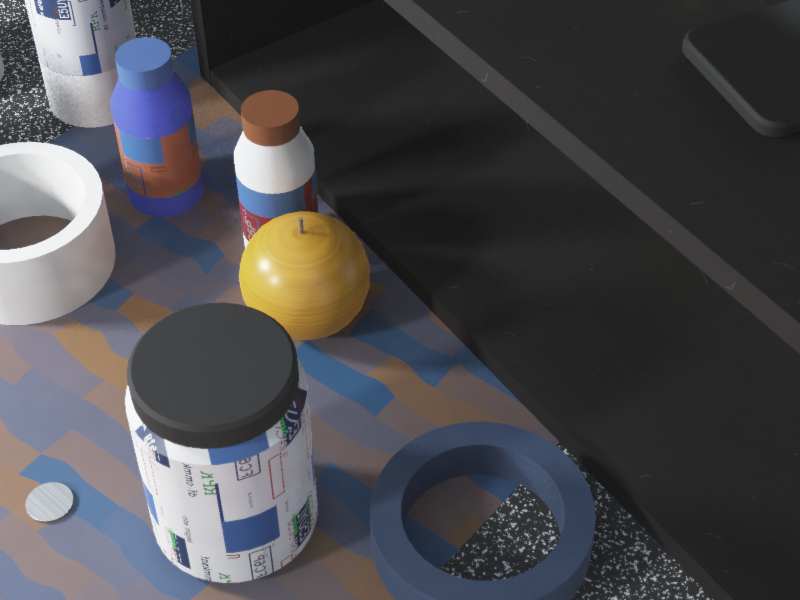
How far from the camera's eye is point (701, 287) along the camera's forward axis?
2.613 feet

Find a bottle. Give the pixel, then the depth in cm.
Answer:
(273,161), 77.1 cm

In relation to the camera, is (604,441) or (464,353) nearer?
(604,441)

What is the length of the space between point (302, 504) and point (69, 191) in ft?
0.870

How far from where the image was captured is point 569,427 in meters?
0.732

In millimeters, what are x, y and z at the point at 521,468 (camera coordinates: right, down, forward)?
(59, 81, 716)

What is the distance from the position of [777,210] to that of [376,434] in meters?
0.255

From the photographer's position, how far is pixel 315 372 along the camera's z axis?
2.545 feet

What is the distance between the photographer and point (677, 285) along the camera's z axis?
31.40 inches

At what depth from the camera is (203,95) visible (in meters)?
0.931

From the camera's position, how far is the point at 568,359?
763mm

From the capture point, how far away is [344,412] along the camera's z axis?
0.757 metres

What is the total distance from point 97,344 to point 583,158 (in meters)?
0.309

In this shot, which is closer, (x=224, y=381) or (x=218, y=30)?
(x=224, y=381)

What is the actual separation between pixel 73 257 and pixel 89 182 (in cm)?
4.7

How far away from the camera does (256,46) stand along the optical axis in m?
0.939

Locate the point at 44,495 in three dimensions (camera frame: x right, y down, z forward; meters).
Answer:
(-0.173, 0.095, 0.721)

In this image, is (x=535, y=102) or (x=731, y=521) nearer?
(x=535, y=102)
